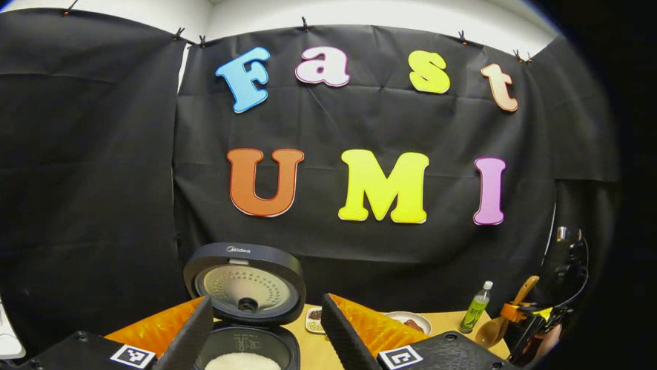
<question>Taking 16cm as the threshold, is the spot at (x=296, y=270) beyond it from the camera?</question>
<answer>yes</answer>
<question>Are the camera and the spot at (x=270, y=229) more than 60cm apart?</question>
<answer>yes</answer>
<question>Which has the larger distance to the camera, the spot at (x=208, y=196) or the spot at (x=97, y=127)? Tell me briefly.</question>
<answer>Probably the spot at (x=208, y=196).</answer>
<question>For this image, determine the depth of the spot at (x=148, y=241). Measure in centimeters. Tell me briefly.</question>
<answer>Roughly 79.0cm.</answer>
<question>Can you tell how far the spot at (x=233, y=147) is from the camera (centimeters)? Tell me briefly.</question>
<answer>Around 96.3cm.</answer>
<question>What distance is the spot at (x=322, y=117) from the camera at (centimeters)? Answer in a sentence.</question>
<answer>Its depth is about 93.7cm.</answer>
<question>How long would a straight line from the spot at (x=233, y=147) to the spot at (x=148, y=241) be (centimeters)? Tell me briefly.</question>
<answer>Straight line: 62.1cm.</answer>
